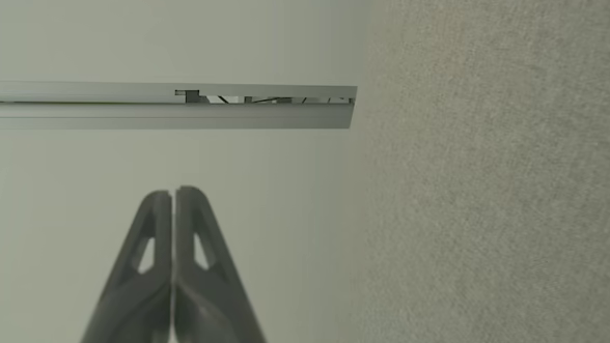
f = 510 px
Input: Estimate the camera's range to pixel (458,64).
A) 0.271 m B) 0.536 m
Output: A
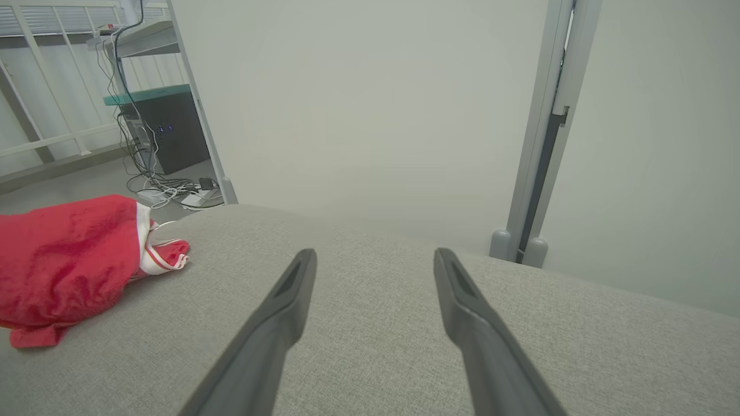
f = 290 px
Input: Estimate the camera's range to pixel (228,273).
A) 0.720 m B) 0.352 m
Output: B
